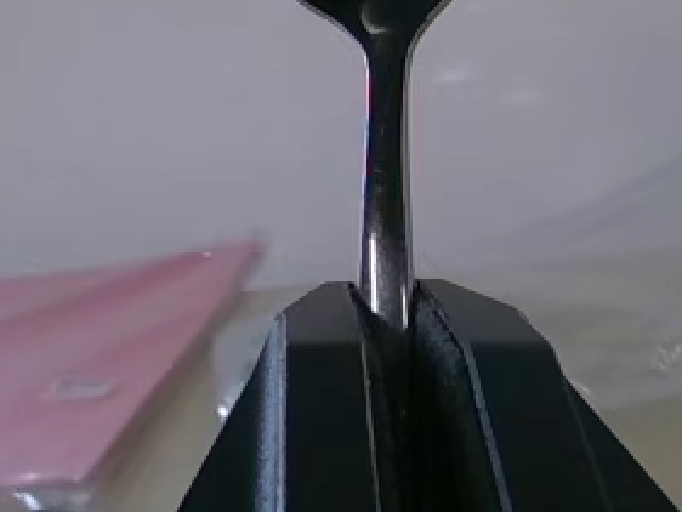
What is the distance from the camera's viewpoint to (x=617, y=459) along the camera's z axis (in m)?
0.070

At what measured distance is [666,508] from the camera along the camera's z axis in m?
0.068

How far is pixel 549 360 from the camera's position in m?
0.077

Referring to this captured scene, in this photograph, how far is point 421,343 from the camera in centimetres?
8.7

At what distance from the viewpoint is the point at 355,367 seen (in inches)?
2.97
